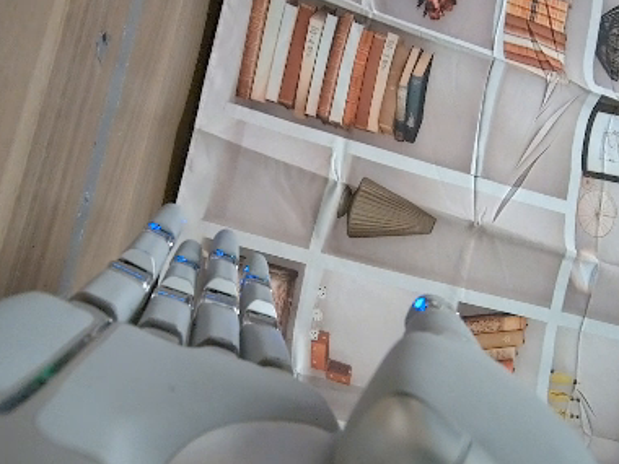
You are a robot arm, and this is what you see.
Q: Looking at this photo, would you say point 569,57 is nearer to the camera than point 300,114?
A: no
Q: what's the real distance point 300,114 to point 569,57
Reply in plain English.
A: roughly 41.7 centimetres
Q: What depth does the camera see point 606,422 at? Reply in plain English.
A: Roughly 54.0 centimetres from the viewpoint.
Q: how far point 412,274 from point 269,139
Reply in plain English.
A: Just about 25.5 centimetres.
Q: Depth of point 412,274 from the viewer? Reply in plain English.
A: The depth is 50.9 centimetres.
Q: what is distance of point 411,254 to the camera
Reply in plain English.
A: Around 51.1 centimetres.
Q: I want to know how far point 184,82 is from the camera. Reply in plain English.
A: The depth is 42.1 centimetres.
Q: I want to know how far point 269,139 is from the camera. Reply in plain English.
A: About 46.4 centimetres.
